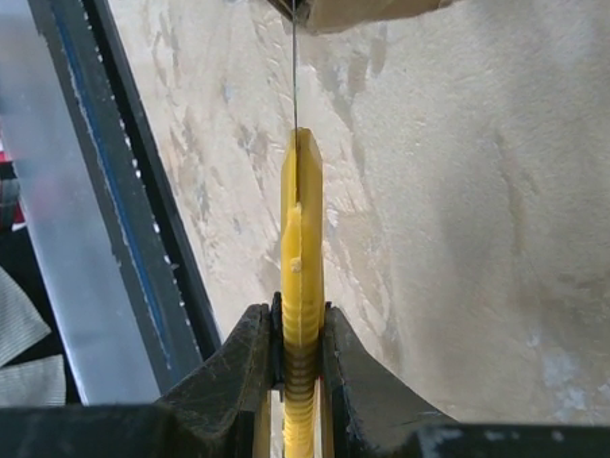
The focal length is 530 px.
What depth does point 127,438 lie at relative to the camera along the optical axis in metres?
0.03

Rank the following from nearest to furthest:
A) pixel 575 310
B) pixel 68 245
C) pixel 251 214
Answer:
pixel 575 310 < pixel 251 214 < pixel 68 245

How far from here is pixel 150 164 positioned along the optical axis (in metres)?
0.38

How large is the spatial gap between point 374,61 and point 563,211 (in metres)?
0.08

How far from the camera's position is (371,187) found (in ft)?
0.64

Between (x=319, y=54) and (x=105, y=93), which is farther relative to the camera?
(x=105, y=93)

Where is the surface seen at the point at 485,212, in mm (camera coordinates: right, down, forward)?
(53, -5, 156)

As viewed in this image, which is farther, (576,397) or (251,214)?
(251,214)

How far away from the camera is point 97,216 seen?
0.49 meters

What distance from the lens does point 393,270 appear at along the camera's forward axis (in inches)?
7.64

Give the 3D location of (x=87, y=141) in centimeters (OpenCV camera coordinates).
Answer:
(-18.8, -7.5, 45.9)

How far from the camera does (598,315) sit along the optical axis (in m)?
0.14

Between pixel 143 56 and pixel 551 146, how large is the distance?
0.27 meters

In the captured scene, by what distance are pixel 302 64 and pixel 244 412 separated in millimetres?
162

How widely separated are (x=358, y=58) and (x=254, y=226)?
11.2 centimetres

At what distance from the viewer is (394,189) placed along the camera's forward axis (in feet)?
0.60

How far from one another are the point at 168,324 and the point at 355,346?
0.32 meters

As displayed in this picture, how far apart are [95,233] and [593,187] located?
0.46 metres

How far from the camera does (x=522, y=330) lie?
0.15 meters

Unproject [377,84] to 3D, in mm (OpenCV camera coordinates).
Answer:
(24, -48, 180)

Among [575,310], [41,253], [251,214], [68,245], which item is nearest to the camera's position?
[575,310]

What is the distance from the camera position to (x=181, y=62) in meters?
0.30

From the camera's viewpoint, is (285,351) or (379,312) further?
(379,312)
